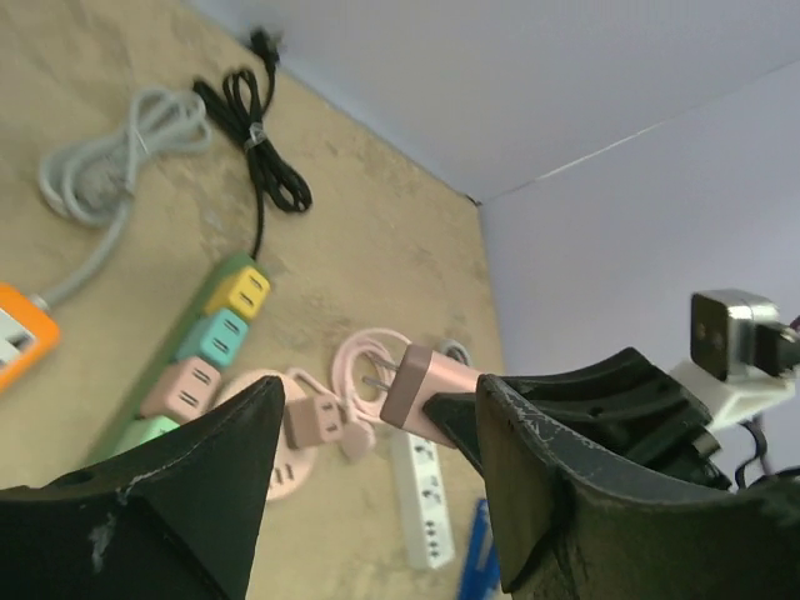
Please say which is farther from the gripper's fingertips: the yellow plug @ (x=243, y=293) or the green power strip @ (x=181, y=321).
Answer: green power strip
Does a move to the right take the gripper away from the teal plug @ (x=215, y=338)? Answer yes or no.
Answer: yes
